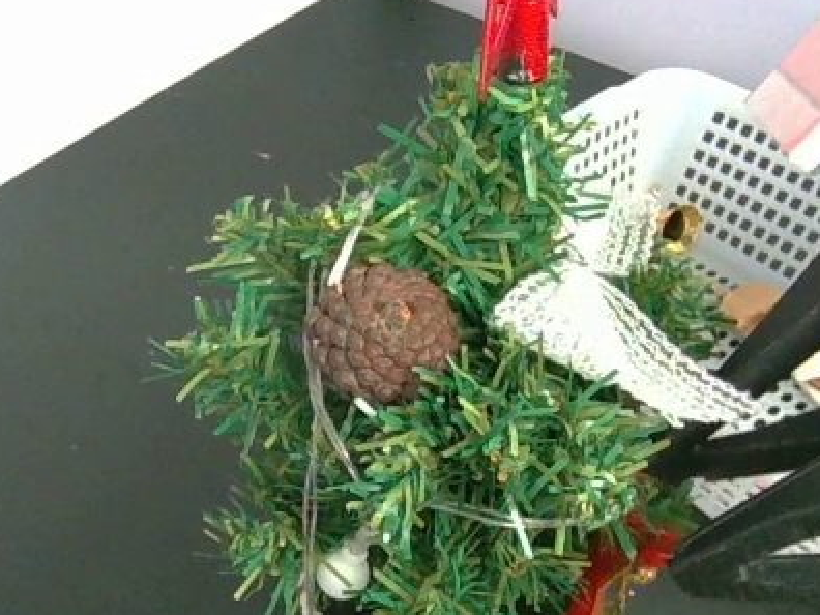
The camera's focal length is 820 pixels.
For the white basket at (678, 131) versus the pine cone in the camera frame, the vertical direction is up.
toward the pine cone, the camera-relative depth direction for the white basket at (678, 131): closer
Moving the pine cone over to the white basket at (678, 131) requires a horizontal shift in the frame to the right.
